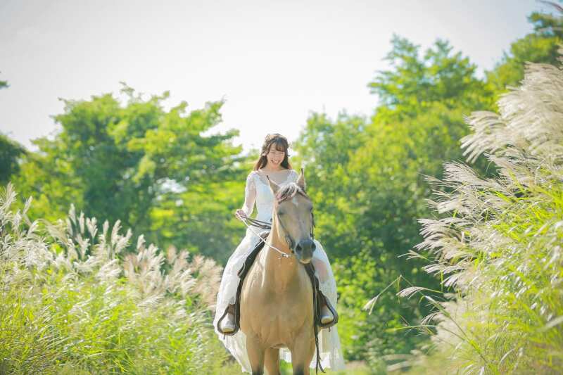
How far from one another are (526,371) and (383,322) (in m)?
13.3

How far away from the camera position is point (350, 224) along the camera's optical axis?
18172mm

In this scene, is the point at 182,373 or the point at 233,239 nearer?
the point at 182,373

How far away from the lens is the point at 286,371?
14352 mm

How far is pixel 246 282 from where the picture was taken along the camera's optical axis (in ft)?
17.4

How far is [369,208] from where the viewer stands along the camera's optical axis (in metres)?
17.5

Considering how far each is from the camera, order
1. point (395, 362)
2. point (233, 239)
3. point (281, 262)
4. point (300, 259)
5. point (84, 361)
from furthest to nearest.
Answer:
point (233, 239) > point (395, 362) > point (84, 361) > point (281, 262) > point (300, 259)

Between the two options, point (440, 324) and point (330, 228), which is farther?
point (330, 228)

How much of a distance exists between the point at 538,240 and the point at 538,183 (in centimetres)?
118

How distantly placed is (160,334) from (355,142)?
1561cm

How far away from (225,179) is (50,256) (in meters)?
17.8

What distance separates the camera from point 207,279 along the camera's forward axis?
8703mm

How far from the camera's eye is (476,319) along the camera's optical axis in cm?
446

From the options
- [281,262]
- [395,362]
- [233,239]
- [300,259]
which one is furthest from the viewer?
[233,239]

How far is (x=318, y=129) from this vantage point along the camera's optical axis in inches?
888

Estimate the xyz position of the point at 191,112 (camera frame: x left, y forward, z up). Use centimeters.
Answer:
(464, 2511, 385)

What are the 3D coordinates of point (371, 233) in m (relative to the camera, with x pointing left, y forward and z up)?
(-3.22, 17.45, -1.64)

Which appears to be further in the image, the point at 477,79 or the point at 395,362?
the point at 477,79

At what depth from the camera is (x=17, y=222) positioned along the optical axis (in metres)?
6.59

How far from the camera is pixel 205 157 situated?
79.7 ft

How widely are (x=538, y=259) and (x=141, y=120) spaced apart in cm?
2445

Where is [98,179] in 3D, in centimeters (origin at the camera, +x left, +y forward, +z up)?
(875, 2328, 37)

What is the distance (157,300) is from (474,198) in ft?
17.9
